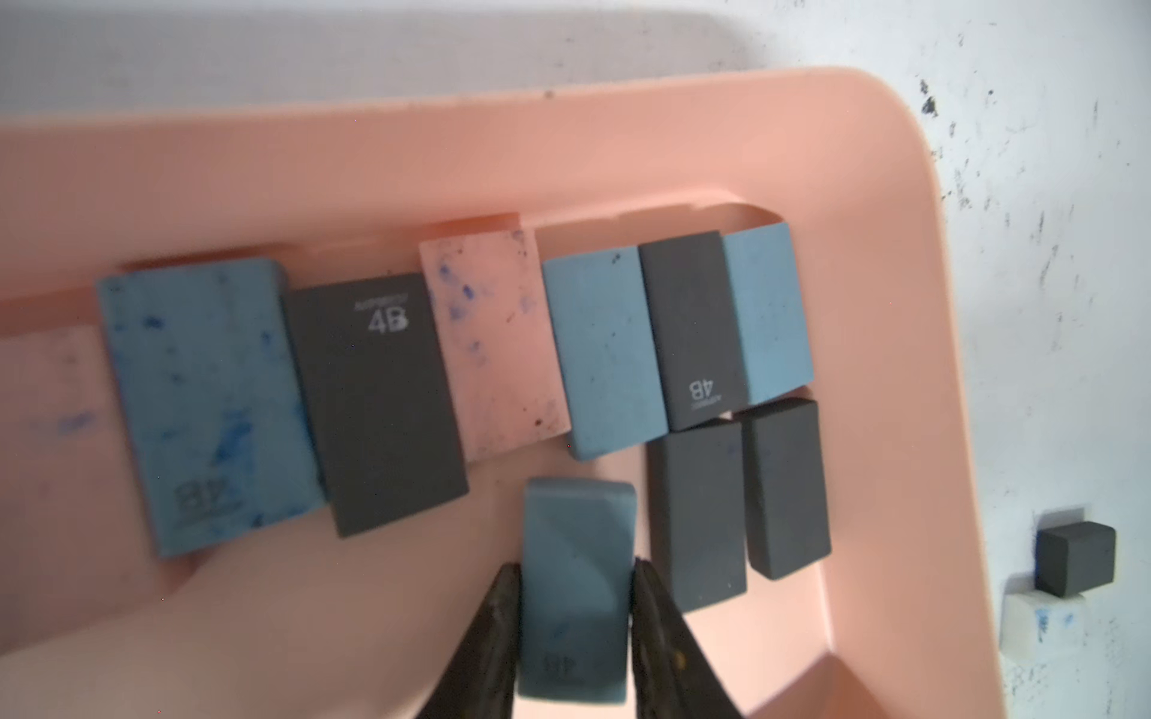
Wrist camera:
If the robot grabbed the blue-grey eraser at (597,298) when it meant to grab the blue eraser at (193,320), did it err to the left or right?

Right

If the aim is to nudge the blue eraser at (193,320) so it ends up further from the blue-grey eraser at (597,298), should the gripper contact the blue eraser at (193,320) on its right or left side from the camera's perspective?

Right

